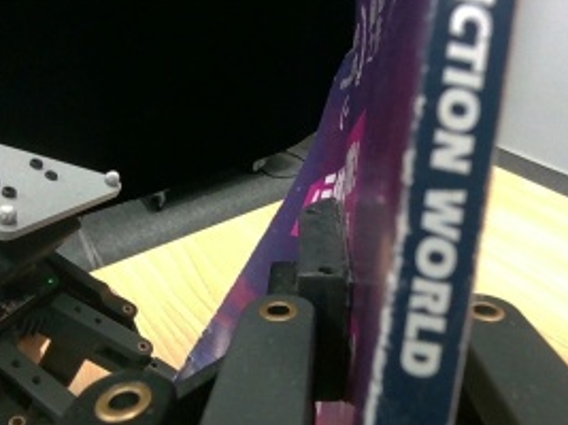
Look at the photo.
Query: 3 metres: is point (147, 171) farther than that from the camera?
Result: nope
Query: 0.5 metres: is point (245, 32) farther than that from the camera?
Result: yep
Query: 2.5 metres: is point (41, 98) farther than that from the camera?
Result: nope
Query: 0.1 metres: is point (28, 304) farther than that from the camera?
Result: yep
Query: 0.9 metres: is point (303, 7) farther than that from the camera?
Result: yep
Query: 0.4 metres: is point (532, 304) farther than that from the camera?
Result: nope
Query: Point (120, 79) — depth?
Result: about 1.21 metres
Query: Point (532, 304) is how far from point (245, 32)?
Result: about 1.20 metres
